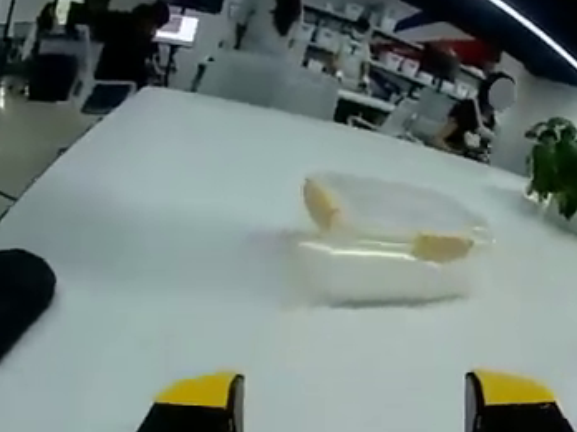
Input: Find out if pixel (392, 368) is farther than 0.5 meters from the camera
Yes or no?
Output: No
